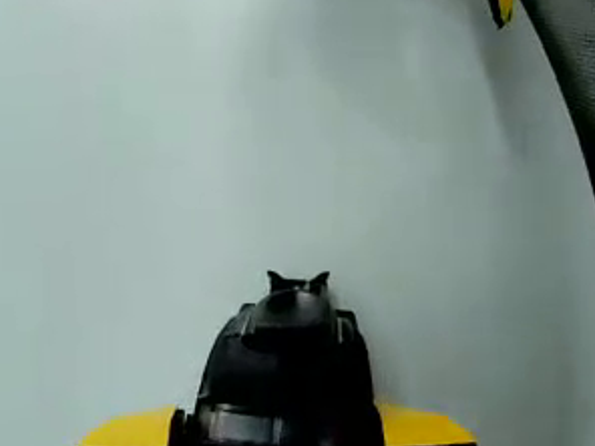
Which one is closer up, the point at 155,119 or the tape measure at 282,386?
the tape measure at 282,386
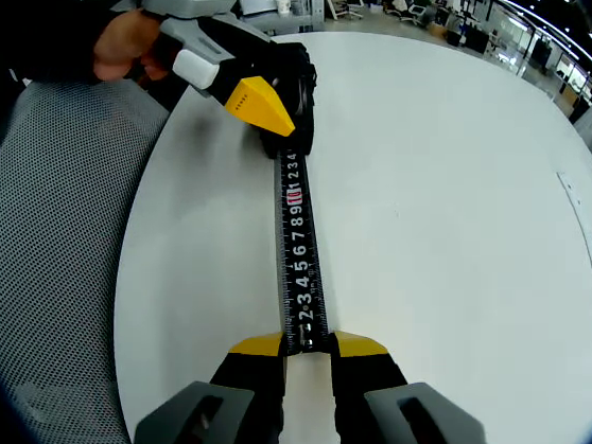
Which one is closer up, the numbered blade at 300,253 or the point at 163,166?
the numbered blade at 300,253
